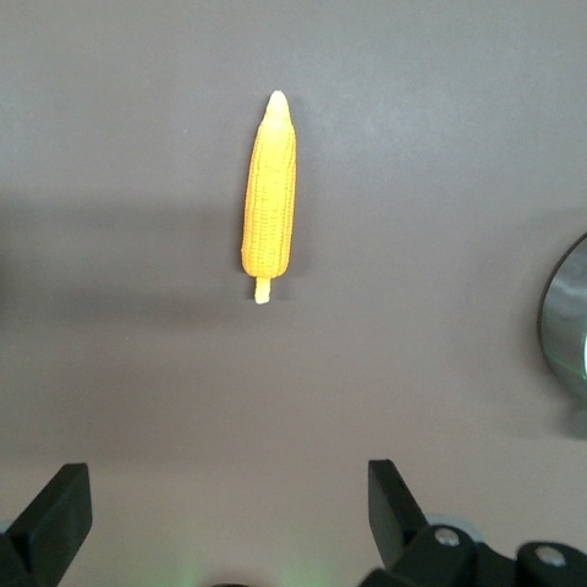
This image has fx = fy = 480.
Point to the corn.
(269, 185)
